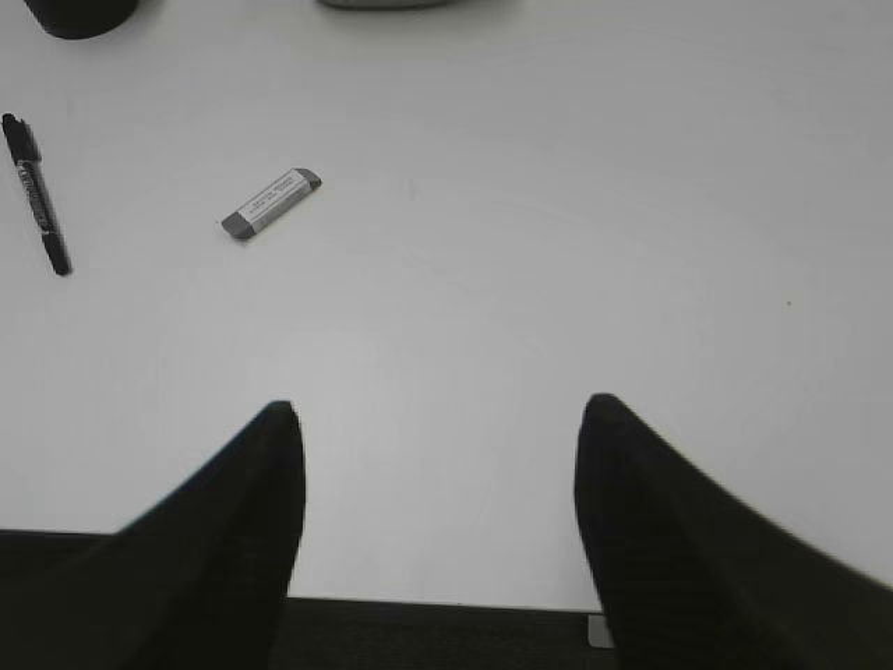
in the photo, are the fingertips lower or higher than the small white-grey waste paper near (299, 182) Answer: Lower.
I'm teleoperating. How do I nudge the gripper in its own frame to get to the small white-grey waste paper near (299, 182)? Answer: Left by 81 mm / down by 29 mm / forward by 312 mm.
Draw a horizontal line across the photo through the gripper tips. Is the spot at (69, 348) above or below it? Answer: Above.
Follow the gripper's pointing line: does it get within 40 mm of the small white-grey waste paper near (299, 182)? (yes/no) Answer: No.
